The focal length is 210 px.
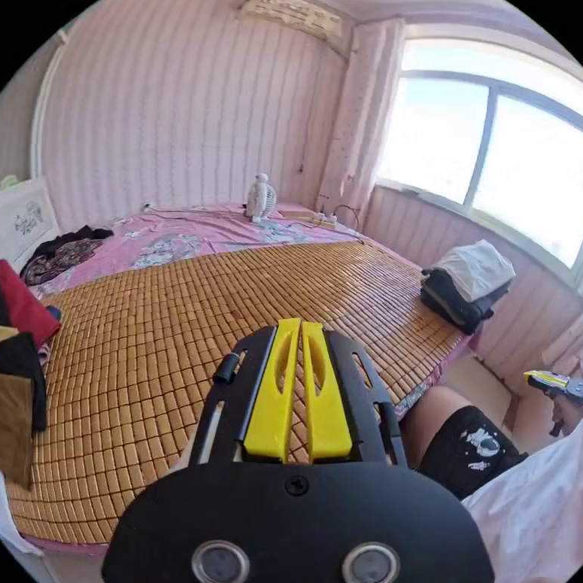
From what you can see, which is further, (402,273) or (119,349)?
(402,273)

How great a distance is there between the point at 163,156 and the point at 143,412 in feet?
5.857

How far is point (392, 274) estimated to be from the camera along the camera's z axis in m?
0.921

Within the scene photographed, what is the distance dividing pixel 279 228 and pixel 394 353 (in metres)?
1.005

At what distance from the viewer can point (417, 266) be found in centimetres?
107.2

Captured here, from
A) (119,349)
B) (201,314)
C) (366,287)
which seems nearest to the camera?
(119,349)

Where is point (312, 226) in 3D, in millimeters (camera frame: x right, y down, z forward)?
(137, -442, 1400)

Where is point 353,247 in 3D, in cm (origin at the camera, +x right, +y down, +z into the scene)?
(34.7, -25.5, 115.6)

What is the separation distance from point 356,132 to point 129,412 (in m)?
2.247

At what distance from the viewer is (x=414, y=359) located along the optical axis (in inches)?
18.85

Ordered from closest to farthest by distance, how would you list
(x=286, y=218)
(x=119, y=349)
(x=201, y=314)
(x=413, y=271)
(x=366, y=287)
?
(x=119, y=349), (x=201, y=314), (x=366, y=287), (x=413, y=271), (x=286, y=218)

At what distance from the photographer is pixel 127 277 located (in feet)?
2.154

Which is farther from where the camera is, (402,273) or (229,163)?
(229,163)

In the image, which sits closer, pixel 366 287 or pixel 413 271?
pixel 366 287

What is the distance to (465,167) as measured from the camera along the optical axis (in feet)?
3.811

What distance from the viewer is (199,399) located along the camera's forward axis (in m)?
0.337

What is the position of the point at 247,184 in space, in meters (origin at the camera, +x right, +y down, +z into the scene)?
(-0.409, -0.978, 1.807)

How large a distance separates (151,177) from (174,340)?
5.264 ft

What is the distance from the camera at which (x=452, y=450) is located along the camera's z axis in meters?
0.230

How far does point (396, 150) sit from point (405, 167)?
200 millimetres

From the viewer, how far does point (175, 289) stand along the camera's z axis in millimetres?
622

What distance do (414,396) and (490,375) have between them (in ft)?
4.736

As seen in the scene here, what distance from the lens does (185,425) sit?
290mm
